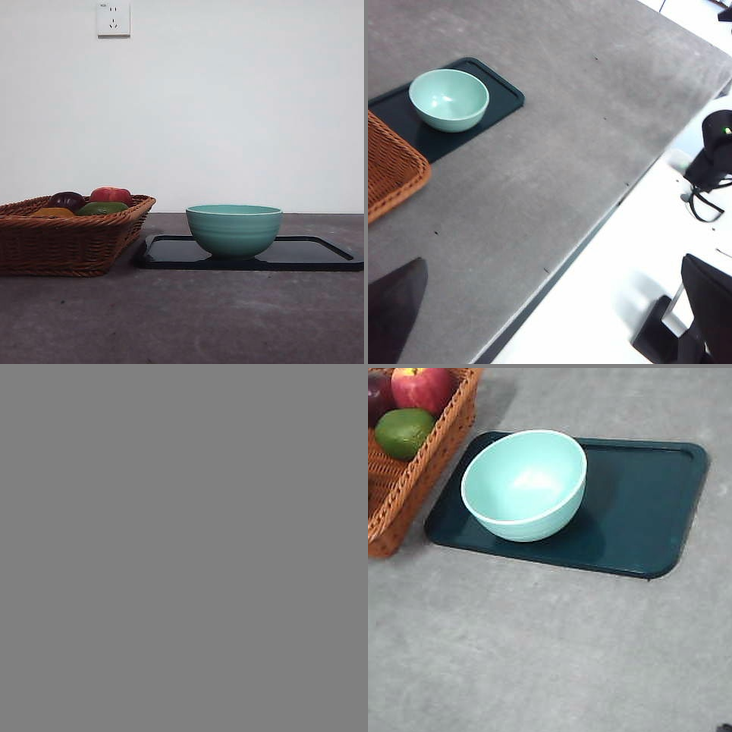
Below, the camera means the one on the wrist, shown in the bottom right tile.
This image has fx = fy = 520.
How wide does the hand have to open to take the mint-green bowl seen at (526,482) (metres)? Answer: Around 0.119 m across.
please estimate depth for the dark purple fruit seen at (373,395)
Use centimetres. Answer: It's about 60.7 cm away.
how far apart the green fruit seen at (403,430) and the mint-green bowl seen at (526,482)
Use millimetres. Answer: I get 155 mm.
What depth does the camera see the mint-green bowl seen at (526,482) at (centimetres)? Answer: 53.1 cm from the camera.
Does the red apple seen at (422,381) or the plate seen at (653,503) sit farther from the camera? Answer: The more distant is the red apple.
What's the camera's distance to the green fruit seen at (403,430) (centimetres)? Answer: That's 57.0 cm.
